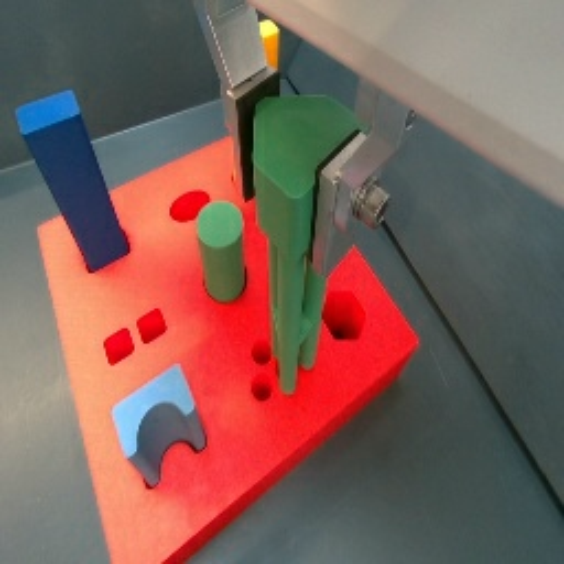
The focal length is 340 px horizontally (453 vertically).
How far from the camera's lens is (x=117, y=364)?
0.24 meters

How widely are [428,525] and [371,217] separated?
218 millimetres

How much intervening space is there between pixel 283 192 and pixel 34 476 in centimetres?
26.2

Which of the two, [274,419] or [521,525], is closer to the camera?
[274,419]

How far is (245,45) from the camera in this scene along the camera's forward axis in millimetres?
133

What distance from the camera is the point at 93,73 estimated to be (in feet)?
1.23

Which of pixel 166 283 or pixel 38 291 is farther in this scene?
pixel 38 291

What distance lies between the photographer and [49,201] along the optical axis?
368mm

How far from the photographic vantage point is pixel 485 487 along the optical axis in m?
0.27

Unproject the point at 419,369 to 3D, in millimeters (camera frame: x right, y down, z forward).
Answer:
(129, 58, 305)

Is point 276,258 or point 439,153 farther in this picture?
point 439,153

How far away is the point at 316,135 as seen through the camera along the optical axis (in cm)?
12.8

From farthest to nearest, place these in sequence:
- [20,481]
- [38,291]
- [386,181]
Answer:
[386,181] > [38,291] > [20,481]

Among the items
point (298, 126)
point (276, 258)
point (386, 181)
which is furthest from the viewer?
point (386, 181)

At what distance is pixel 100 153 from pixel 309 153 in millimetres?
367

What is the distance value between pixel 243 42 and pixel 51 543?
10.61 inches

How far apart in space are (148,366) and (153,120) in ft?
0.94

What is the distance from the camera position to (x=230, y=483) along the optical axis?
0.693 feet

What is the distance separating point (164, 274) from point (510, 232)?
0.958 ft

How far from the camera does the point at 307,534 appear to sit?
0.805 feet

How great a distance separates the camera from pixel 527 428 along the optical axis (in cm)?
27.2

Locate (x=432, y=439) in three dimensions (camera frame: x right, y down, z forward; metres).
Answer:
(0.129, 0.097, 0.279)

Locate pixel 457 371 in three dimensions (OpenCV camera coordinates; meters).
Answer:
(0.163, 0.060, 0.306)
